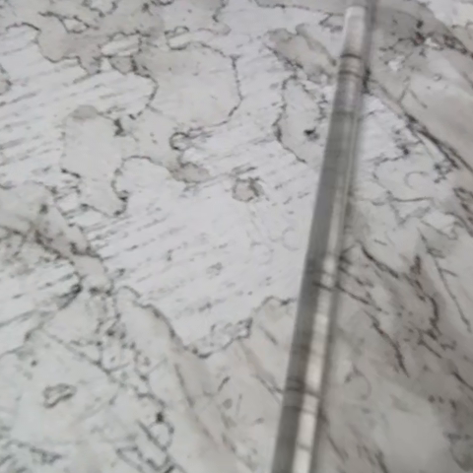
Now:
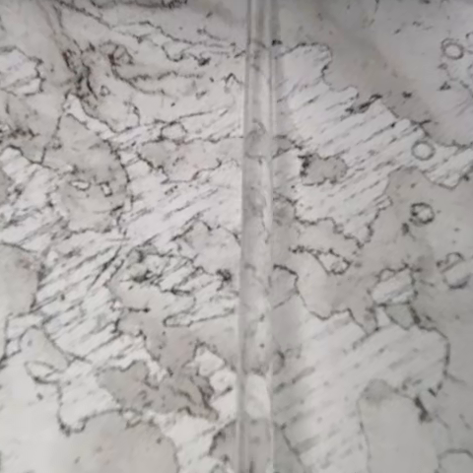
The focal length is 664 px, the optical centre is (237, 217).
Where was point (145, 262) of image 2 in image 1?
out of view
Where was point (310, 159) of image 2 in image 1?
out of view
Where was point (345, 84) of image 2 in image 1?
out of view
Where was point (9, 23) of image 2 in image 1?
out of view
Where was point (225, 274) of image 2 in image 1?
out of view
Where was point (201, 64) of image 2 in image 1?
out of view
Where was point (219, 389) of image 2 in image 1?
out of view
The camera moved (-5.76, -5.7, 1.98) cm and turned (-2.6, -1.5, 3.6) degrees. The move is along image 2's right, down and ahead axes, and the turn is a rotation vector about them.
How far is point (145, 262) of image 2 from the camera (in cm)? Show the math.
In image 1: out of view, so can't triangulate
Depth by eye ≈ 13.8 cm
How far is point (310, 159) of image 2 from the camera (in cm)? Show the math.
In image 1: out of view, so can't triangulate
Depth by eye ≈ 15.0 cm
